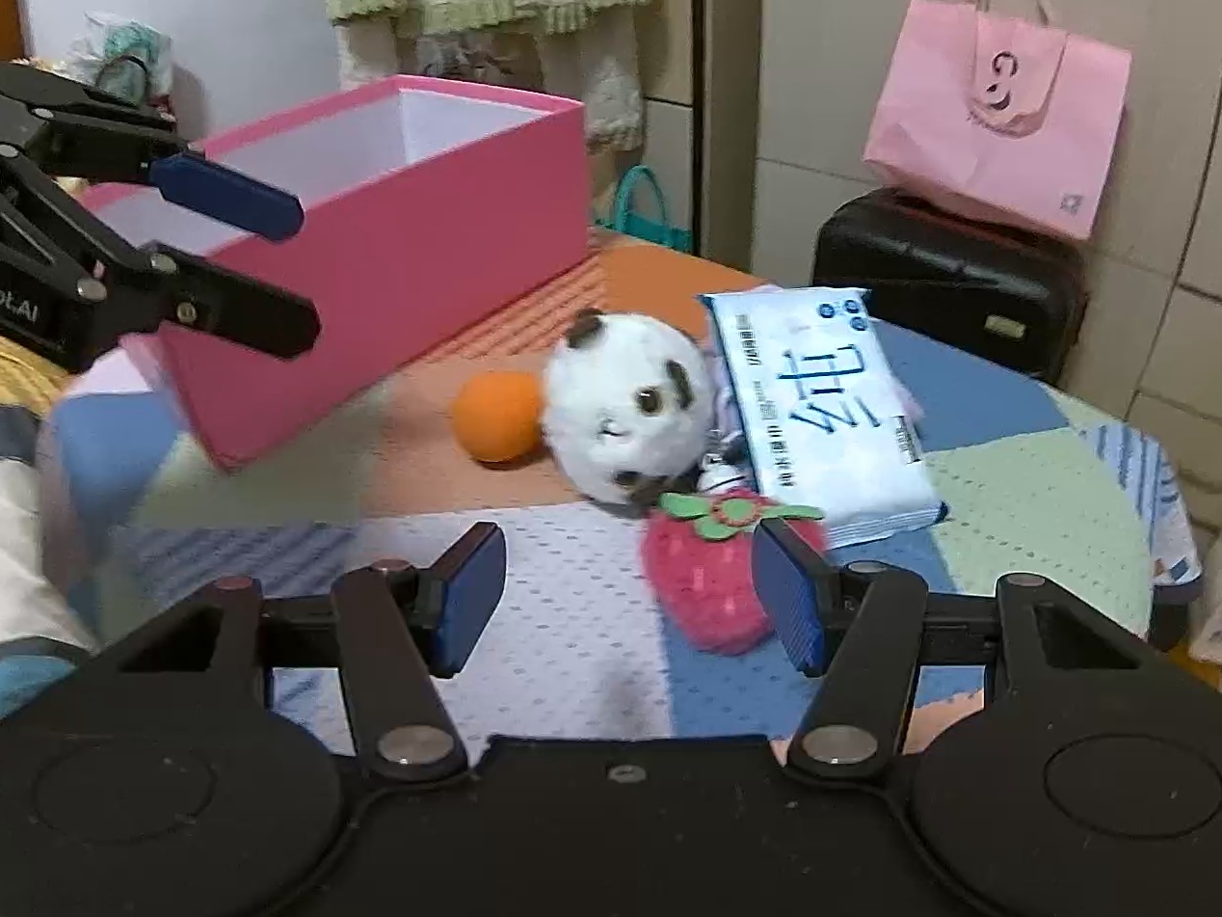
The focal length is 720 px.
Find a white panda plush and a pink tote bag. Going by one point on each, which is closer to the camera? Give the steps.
White panda plush: pixel (628, 388), depth ~ 26.9 cm
Pink tote bag: pixel (998, 114), depth ~ 76.2 cm
Depths: 26.9 < 76.2
Closer to the camera: white panda plush
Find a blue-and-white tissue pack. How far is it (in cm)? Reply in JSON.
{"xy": [827, 427], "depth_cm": 28.7}
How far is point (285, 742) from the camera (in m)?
0.052
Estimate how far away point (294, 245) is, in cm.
30.2
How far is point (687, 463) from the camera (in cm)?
28.6
